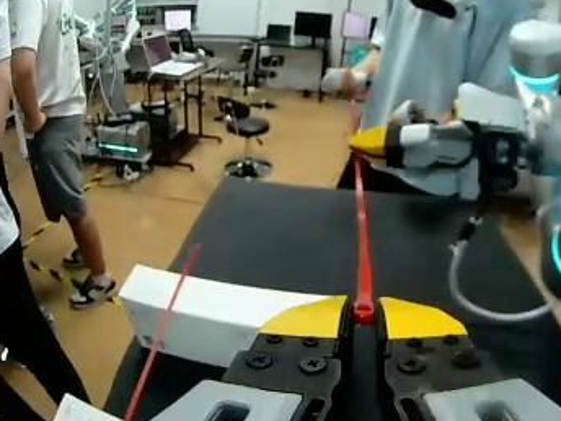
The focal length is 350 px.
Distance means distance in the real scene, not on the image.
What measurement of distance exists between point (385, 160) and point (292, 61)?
468.7cm

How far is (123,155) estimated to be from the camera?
8.171ft

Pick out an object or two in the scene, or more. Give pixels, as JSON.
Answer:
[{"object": "tape", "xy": [362, 229]}]

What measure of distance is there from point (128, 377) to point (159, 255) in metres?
1.471

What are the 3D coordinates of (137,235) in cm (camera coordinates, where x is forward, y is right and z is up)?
(192.7, -84.9, -17.4)

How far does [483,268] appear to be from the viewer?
0.597 m

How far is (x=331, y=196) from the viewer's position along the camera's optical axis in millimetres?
834

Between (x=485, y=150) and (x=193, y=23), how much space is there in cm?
556.8

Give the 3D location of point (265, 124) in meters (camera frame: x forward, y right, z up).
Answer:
(2.451, -0.122, 0.608)

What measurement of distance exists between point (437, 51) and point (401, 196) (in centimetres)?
37.6

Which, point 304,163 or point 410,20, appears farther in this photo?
point 304,163

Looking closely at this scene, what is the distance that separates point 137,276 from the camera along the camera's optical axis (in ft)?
1.397

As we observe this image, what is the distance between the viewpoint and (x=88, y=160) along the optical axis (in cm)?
267.7

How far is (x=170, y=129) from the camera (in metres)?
2.854

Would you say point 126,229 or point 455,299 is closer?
point 455,299

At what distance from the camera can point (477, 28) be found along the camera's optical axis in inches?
23.80

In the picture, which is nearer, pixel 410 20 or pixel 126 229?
pixel 410 20

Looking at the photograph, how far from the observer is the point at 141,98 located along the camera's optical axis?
13.709 ft
